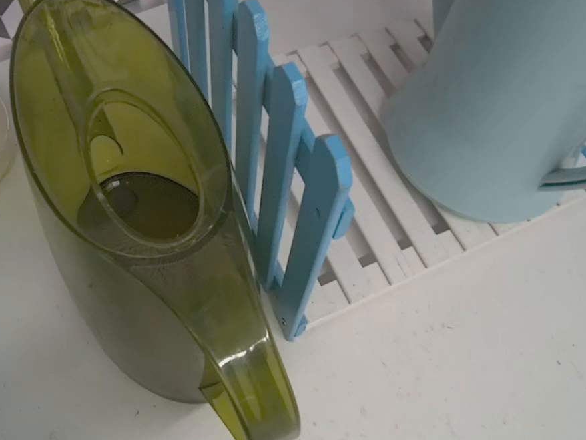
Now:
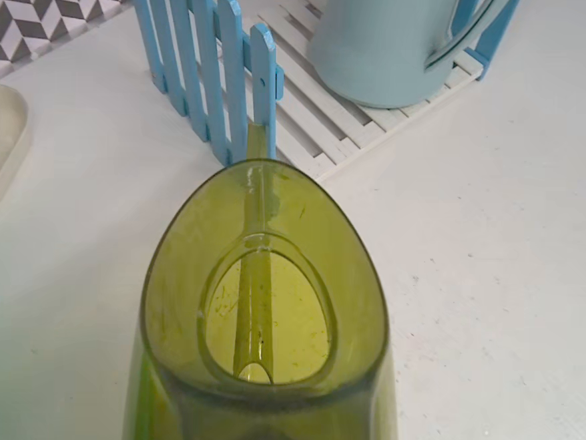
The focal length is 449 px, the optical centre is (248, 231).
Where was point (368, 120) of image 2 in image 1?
[443, 228]
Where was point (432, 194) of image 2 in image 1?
[520, 359]
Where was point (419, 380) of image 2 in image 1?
out of view
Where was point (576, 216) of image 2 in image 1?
out of view
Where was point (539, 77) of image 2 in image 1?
out of view
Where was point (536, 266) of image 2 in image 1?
out of view
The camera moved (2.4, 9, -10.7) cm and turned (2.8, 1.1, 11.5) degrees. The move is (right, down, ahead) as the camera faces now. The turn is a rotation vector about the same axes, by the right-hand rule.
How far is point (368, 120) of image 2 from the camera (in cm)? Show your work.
In image 1: (443, 228)
Lens distortion: small, but non-square pixels can throw off triangulation
Depth by eye ≈ 45.4 cm
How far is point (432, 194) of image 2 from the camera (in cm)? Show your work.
In image 1: (520, 359)
Lens distortion: small, but non-square pixels can throw off triangulation
Depth by eye ≈ 41.0 cm
